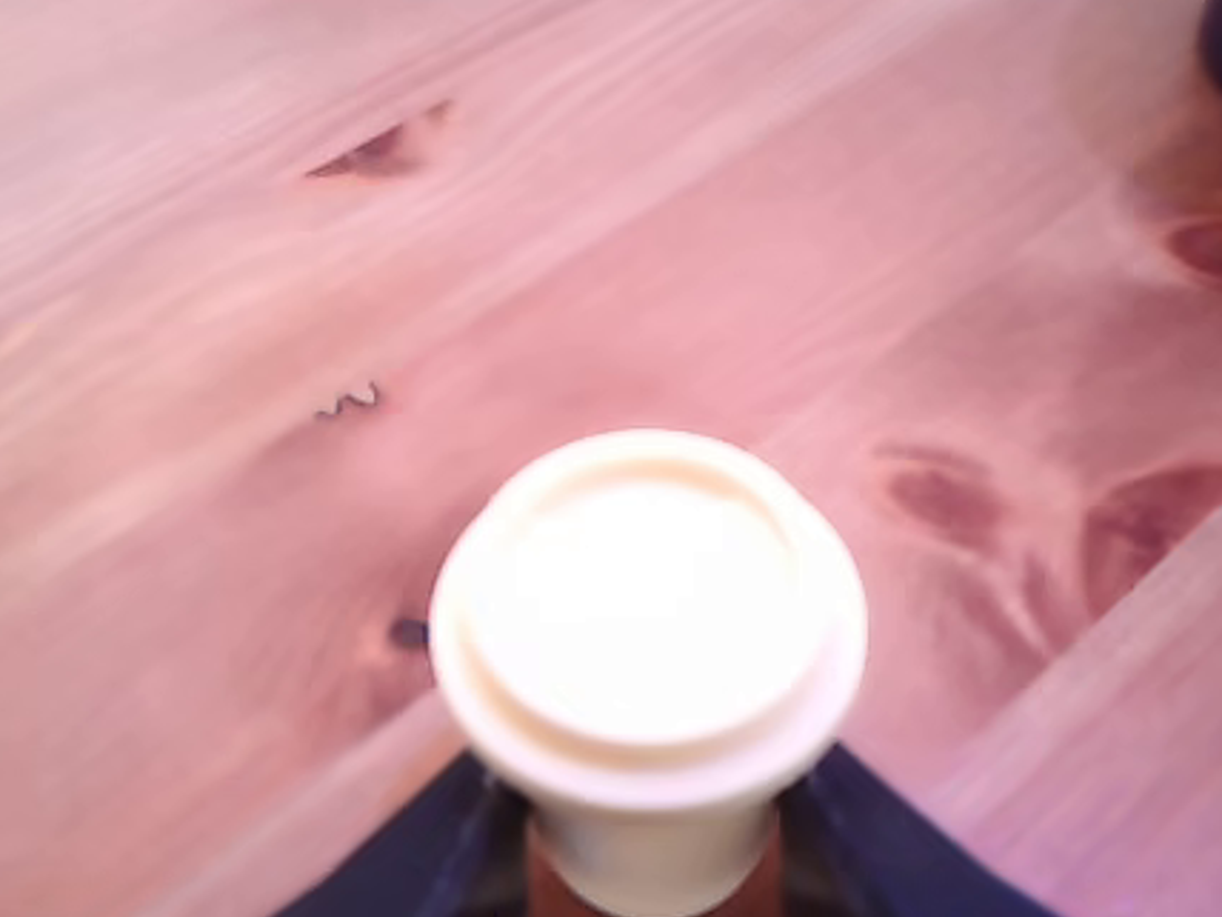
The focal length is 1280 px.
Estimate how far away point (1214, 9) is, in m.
0.217
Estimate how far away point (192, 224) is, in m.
0.208
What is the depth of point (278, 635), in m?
0.158
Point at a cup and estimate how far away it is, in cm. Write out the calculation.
Location: (646, 624)
Edge pixels: (480, 517), (792, 781)
Size in pixels = sqrt((792 - 480)^2 + (781 - 517)^2) = 409 px
Actual size: about 3.3 cm
Distance = focal length * actual size / size in pixels = 1280 * 3.3 / 409 = 10.3 cm
